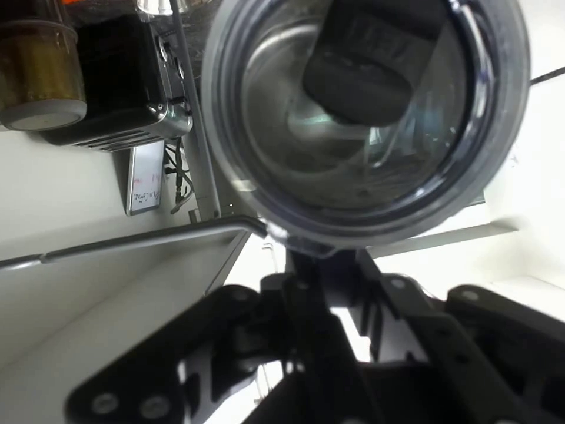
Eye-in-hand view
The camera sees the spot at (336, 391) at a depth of 3.0 inches.
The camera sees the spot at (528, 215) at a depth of 149.8 inches.
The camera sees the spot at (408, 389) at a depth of 3.6 inches.
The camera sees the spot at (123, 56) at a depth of 29.0 inches.
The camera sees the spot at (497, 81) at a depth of 4.4 inches.
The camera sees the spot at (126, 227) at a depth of 42.9 inches.
